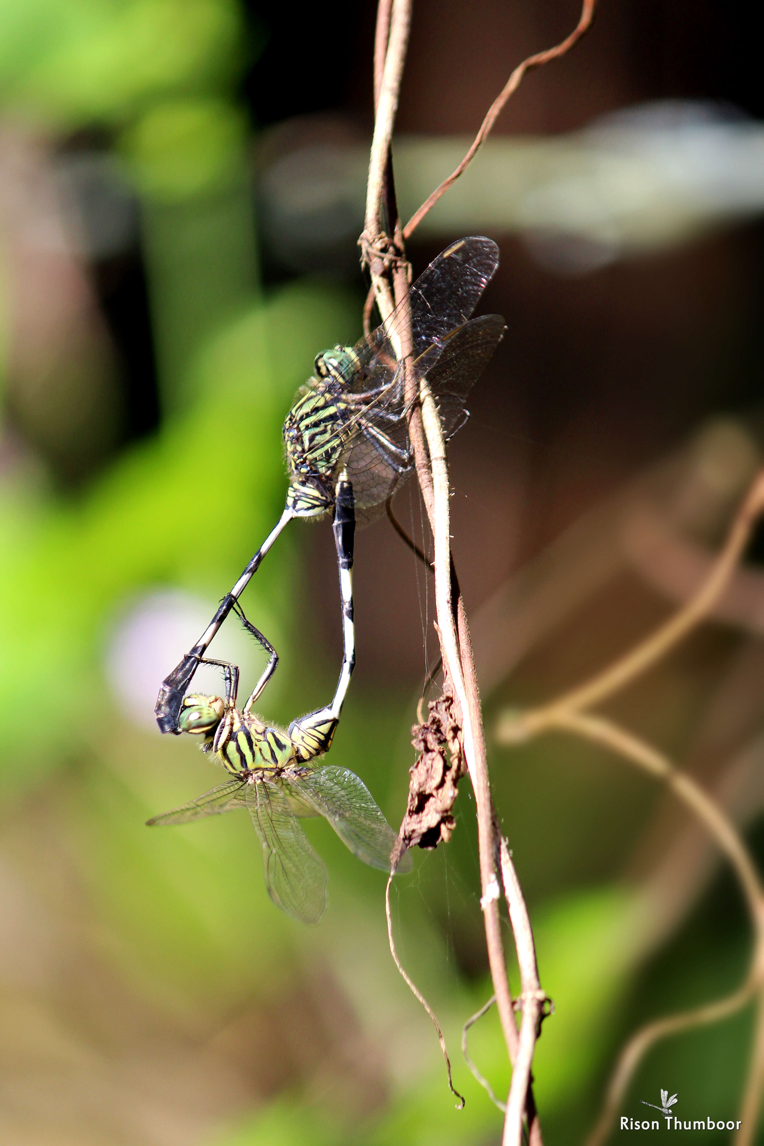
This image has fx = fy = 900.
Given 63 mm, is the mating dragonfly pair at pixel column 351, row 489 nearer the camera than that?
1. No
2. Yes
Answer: 1
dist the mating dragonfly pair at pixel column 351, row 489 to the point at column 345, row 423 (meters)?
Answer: 0.008 m.
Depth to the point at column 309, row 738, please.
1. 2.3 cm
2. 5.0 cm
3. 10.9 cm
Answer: 3
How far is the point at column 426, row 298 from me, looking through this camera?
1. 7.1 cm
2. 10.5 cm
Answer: 2
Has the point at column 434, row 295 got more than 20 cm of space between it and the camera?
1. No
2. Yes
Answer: 1
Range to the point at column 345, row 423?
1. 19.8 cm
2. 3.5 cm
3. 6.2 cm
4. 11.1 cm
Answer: 4
